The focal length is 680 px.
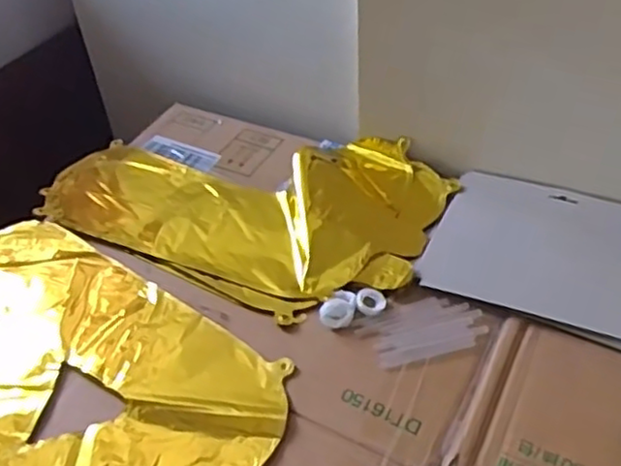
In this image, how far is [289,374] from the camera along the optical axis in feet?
1.833

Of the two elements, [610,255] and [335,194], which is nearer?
[610,255]

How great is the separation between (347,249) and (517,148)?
21.5 centimetres

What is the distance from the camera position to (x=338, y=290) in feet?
2.006

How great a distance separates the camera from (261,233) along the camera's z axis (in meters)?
0.678

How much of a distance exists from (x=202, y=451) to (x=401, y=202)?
323mm

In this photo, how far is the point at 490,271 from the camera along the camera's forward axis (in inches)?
24.63

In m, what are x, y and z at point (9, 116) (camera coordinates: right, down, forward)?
(-0.506, -0.195, 1.098)

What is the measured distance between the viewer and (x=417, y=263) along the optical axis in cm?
63.7

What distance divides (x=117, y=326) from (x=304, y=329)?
166 mm

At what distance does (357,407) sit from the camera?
0.538 metres

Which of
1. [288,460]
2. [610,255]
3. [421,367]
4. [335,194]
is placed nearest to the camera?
[288,460]

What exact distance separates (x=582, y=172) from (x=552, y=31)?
0.142 m

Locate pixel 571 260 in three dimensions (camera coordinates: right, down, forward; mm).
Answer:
(233, 24, 632)

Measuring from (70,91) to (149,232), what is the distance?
0.626 metres

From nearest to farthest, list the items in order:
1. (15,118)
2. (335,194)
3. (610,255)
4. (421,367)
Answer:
1. (421,367)
2. (610,255)
3. (335,194)
4. (15,118)

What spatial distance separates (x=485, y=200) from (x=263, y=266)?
234mm

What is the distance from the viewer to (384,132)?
0.744 m

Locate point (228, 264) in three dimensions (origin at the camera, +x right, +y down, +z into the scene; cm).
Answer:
(-8.1, 3.0, 64.9)

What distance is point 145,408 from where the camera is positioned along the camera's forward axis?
536 mm

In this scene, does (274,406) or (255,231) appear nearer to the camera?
(274,406)

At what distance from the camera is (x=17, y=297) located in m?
0.624
